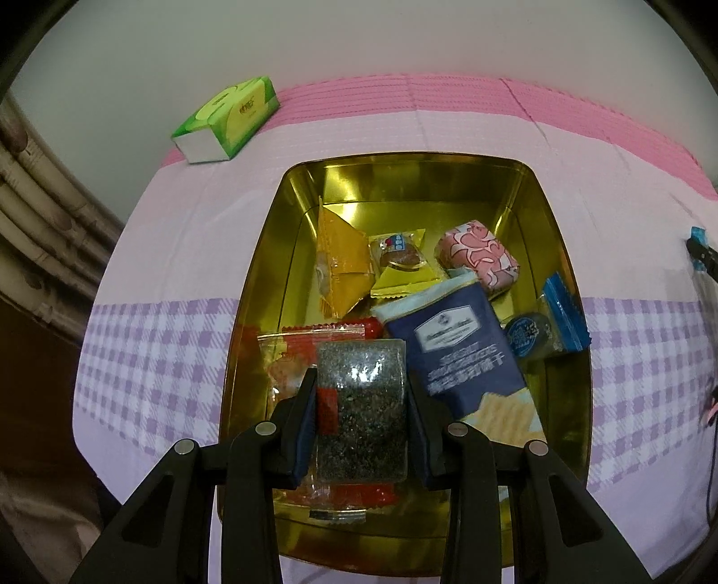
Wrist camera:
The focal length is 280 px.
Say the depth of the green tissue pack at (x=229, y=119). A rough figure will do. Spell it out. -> Twenty-six centimetres.
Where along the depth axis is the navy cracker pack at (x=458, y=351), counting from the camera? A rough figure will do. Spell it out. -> Twelve centimetres.
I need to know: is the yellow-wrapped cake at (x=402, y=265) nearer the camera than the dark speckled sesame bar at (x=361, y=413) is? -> No.
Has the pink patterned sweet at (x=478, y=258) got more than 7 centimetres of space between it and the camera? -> Yes.
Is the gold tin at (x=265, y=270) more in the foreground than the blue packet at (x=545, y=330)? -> No.
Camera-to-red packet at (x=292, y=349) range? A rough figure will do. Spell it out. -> Fifteen centimetres.
